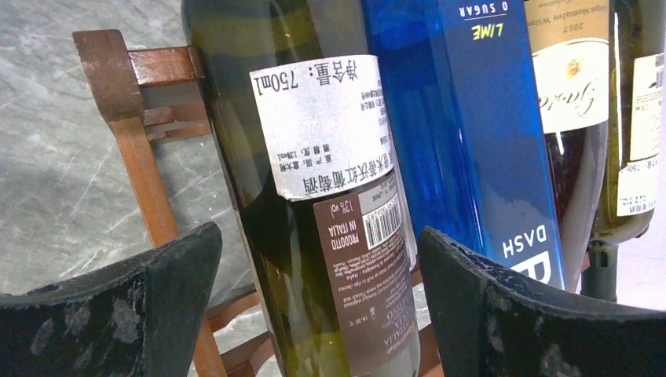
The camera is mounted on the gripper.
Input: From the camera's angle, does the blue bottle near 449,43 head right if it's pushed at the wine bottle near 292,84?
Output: No
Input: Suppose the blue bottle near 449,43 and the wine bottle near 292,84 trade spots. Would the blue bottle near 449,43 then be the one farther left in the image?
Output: Yes
